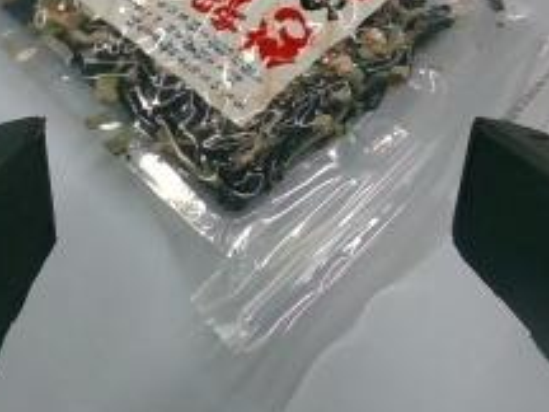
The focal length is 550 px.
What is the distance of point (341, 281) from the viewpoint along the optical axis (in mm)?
185

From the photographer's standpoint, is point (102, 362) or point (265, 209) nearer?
point (102, 362)

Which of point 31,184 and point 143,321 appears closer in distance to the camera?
point 31,184

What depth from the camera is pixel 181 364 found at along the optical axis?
0.168 meters

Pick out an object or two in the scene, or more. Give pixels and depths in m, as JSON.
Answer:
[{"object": "seaweed packet", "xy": [217, 24], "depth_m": 0.211}]

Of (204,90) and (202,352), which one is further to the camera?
(204,90)

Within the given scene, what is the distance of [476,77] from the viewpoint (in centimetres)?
22.5

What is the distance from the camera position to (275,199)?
7.41 inches

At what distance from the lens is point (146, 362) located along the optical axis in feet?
0.548

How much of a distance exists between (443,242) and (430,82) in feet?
0.210

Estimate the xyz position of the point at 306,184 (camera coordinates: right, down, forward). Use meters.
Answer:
(0.011, -0.008, 0.192)

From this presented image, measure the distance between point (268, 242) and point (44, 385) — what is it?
8.1cm

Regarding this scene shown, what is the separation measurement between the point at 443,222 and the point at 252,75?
3.40 inches

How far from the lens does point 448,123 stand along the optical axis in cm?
21.4

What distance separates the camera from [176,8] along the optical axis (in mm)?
213

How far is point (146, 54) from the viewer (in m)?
0.203

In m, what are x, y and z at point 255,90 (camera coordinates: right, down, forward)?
(-0.007, -0.043, 0.201)

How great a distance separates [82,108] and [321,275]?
10.2 cm
